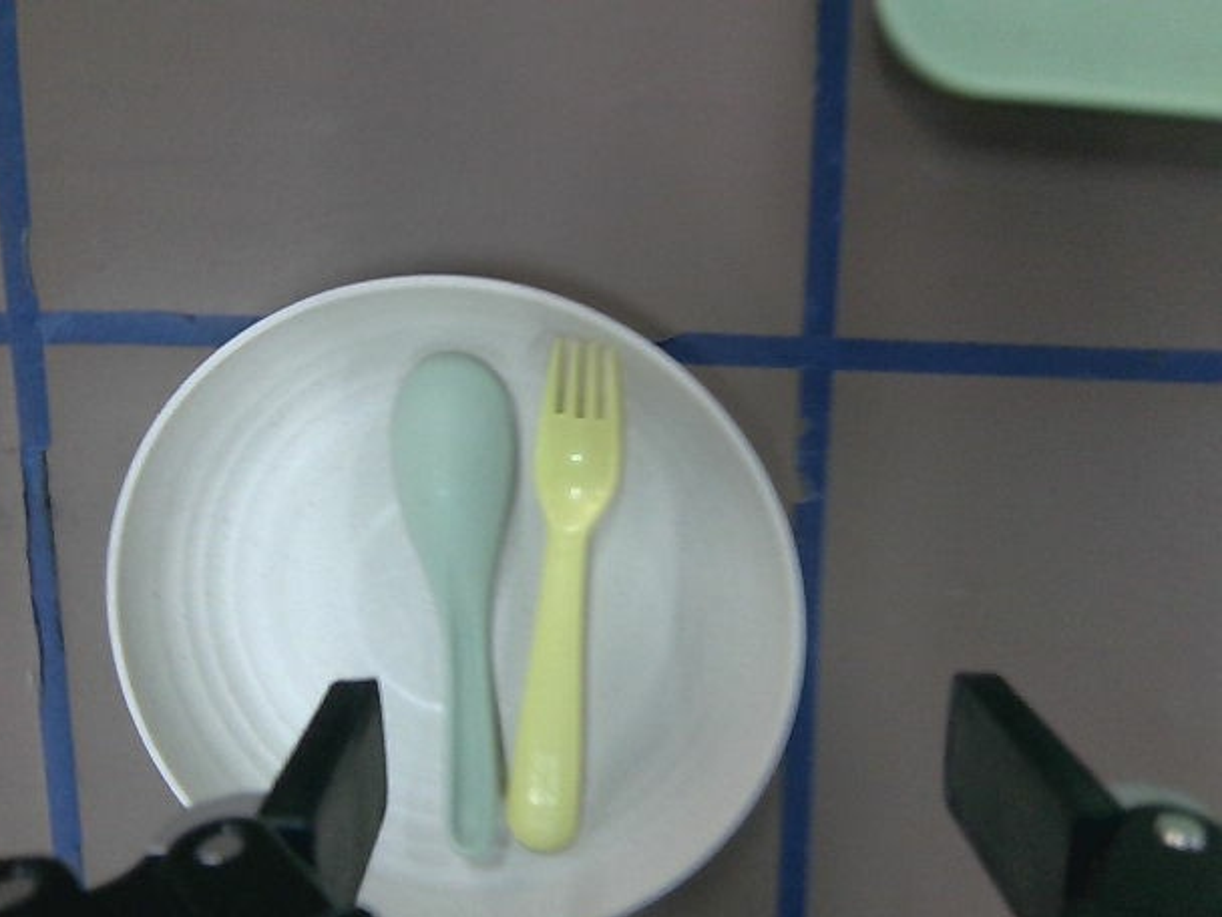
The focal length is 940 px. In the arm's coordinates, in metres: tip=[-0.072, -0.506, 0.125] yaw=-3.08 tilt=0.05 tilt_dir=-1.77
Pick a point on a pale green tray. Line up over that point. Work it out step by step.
Pale green tray: pixel (1108, 55)
Where the gripper would land: (636, 533)
Error right in the image ≈ 0.135 m
Error up in the image ≈ 0.138 m
Image right, in the arm's axes = (cos(yaw), sin(yaw)) = (cos(-3.08), sin(-3.08)) = (-0.998, -0.062)
Image up, in the arm's axes = (-sin(yaw), cos(yaw)) = (0.062, -0.998)
Move = error right × image right + error up × image up = 0.135 × (-0.998, -0.062) + 0.138 × (0.062, -0.998) = (-0.126, -0.146) m
New position = tip + move = (-0.072, -0.506) + (-0.126, -0.146) = (-0.198, -0.652) m
Distance to move = √((-0.126)² + (-0.146)²) = 0.193 m
Lined up before the move (within 0.02 m)? 0.193 ≥ 0.02, so no
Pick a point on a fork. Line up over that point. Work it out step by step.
Fork: pixel (581, 421)
Where the gripper would land: (636, 533)
Error right in the image ≈ -0.016 m
Error up in the image ≈ 0.037 m
Image right, in the arm's axes = (cos(yaw), sin(yaw)) = (cos(-3.08), sin(-3.08)) = (-0.998, -0.062)
Image up, in the arm's axes = (-sin(yaw), cos(yaw)) = (0.062, -0.998)
Move = error right × image right + error up × image up = -0.016 × (-0.998, -0.062) + 0.037 × (0.062, -0.998) = (0.018, -0.036) m
New position = tip + move = (-0.072, -0.506) + (0.018, -0.036) = (-0.054, -0.542) m
Distance to move = √(0.018² + (-0.036)²) = 0.040 m
Lined up before the move (within 0.02 m)? 0.040 ≥ 0.02, so no
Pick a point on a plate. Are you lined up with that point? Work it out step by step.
Plate: pixel (264, 578)
Where the gripper would land: (636, 533)
Error right in the image ≈ -0.115 m
Error up in the image ≈ -0.011 m
Image right, in the arm's axes = (cos(yaw), sin(yaw)) = (cos(-3.08), sin(-3.08)) = (-0.998, -0.062)
Image up, in the arm's axes = (-sin(yaw), cos(yaw)) = (0.062, -0.998)
Move = error right × image right + error up × image up = -0.115 × (-0.998, -0.062) + (-0.011) × (0.062, -0.998) = (0.114, 0.018) m
New position = tip + move = (-0.072, -0.506) + (0.114, 0.018) = (0.042, -0.488) m
Distance to move = √(0.114² + 0.018²) = 0.115 m
Lined up (within 0.02 m)? 0.115 ≥ 0.02, so no
